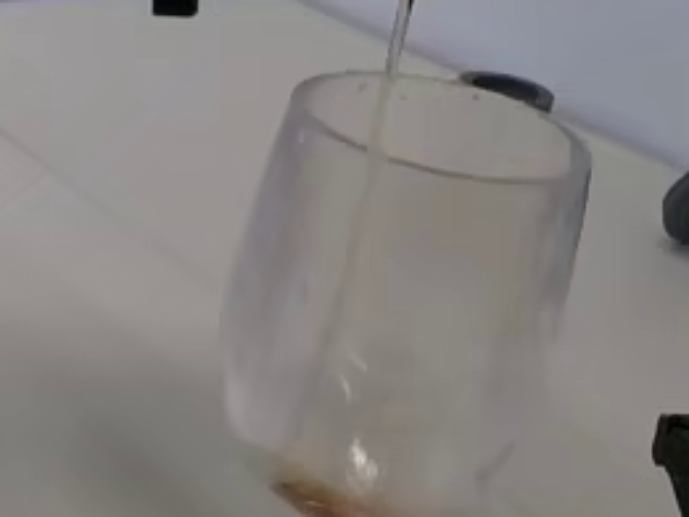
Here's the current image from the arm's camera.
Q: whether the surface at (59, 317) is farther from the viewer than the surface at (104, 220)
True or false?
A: False.
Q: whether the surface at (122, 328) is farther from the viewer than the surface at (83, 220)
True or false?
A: False.
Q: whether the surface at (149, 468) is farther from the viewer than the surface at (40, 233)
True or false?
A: False.
